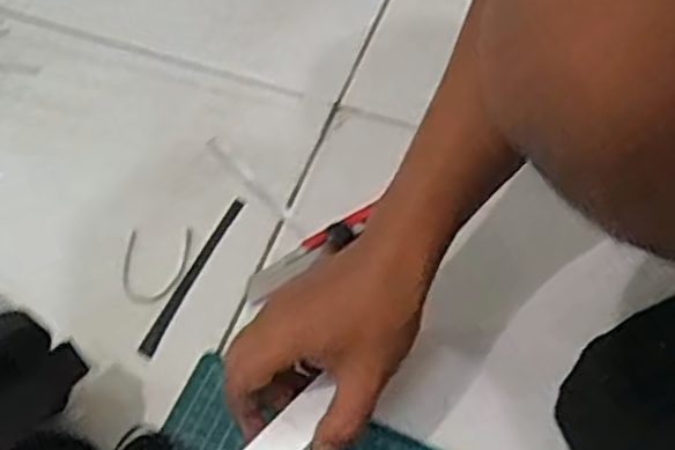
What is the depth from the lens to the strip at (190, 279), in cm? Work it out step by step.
Edge pixels: (238, 198), (142, 357)
Real size across the view ~ 13.4 cm
Size in pixels = sqrt((238 - 142)**2 + (357 - 198)**2) = 186 px
Focal length ~ 790 px
Distance from the camera = focal length * real size / size in pixels = 790 * 13.4 / 186 = 56.9 cm
